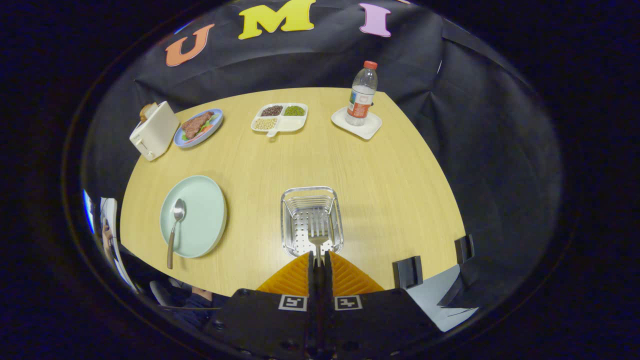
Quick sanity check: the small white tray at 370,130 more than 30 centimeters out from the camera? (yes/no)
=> Yes.
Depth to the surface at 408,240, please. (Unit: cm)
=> About 27.7 centimeters from the camera.
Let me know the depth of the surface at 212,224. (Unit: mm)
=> The depth is 255 millimeters.
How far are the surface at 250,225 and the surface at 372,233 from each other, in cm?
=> approx 23.3 centimeters
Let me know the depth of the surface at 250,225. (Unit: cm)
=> Estimated at 27.3 centimeters.
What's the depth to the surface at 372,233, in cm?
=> Close to 28.5 centimeters.
